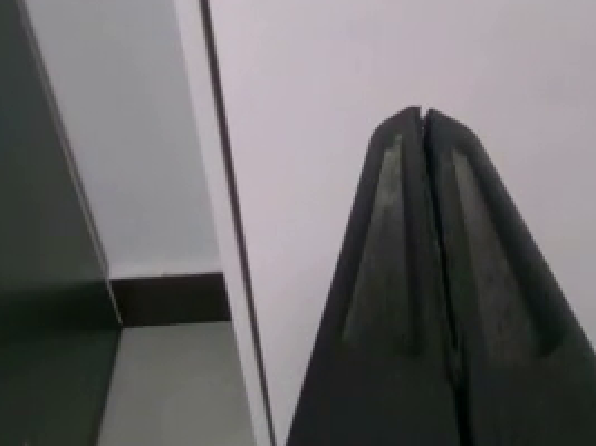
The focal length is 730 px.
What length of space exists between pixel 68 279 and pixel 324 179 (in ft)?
1.274

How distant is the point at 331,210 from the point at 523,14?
131 millimetres

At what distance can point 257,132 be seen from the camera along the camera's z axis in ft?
1.076

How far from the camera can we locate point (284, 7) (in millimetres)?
289

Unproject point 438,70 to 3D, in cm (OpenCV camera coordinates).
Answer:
(6.2, -6.7, 31.0)

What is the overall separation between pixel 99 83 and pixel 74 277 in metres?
0.179

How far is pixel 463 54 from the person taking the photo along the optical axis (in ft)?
1.002

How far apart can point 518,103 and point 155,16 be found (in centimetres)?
35.8

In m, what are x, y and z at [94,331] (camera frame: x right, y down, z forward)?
(-0.194, 0.103, 0.732)

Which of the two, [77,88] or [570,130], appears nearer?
[570,130]

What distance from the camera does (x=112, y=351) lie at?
2.573 feet

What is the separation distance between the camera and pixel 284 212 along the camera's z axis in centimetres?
35.9

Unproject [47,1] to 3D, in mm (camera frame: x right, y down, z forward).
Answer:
(-196, -176, 578)

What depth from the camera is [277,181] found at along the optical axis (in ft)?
1.137

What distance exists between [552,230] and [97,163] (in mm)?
447

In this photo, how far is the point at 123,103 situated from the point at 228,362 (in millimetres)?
291

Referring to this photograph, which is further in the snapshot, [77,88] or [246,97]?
[77,88]

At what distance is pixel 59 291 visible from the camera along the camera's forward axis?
2.118 feet

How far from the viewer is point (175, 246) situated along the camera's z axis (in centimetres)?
75.5

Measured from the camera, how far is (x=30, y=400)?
1.900 ft
